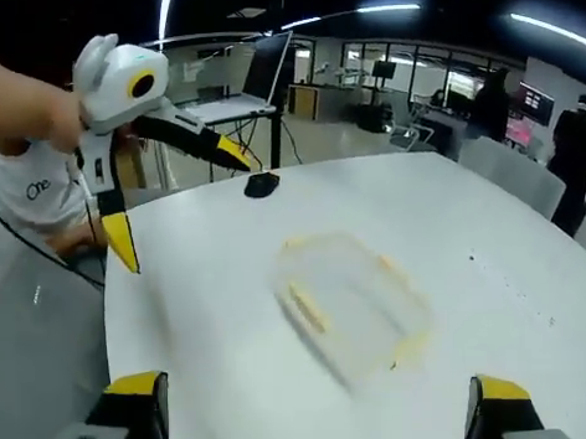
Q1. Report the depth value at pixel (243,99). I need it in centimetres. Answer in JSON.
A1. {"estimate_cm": 88.1}

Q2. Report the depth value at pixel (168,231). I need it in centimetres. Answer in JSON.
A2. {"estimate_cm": 44.9}

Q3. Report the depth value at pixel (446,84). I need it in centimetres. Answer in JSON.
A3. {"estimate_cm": 381.8}

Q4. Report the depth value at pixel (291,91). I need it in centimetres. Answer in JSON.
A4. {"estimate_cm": 476.7}

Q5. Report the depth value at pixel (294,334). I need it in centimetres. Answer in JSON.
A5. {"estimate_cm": 28.2}

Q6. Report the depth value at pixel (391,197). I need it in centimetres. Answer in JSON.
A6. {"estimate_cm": 59.2}

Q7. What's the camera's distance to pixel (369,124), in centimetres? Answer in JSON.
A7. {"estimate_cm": 459.0}

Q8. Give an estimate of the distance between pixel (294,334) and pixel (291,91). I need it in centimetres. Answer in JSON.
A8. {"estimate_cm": 523.3}

